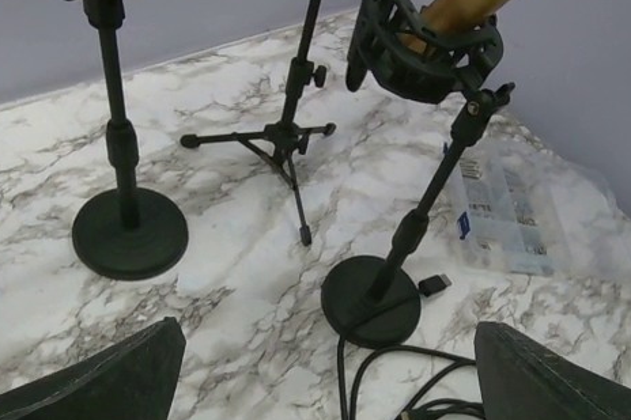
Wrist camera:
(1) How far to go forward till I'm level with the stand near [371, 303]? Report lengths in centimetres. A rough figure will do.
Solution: about 25 centimeters
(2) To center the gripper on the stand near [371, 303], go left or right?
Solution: right
